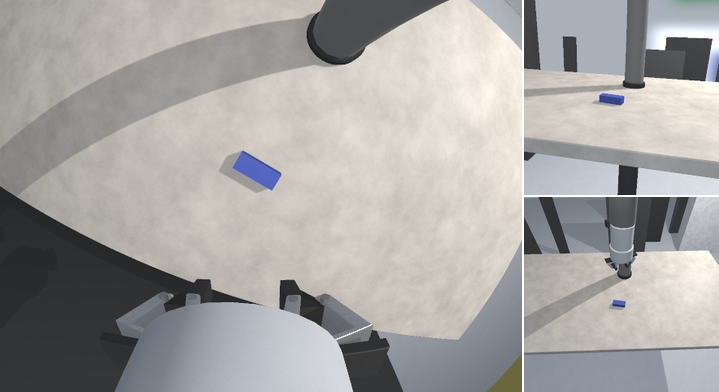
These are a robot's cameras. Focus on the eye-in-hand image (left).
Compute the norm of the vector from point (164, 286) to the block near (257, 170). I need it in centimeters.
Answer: About 60.6cm
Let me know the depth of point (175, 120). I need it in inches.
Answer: About 14.9in
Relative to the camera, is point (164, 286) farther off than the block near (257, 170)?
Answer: Yes
